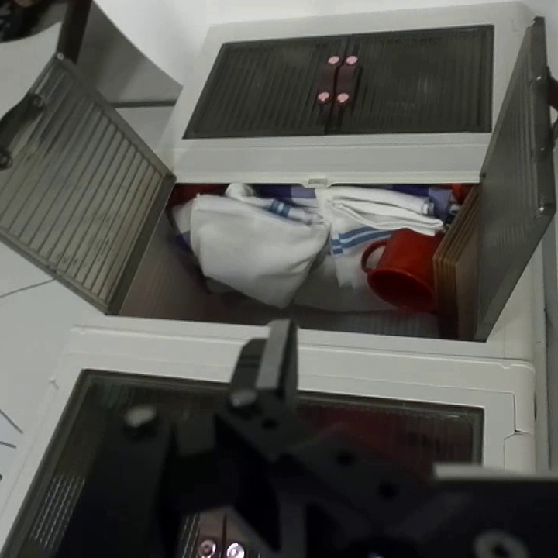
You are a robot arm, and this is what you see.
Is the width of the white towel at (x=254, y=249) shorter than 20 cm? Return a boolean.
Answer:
true
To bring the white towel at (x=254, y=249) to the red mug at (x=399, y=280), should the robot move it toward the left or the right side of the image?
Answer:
right
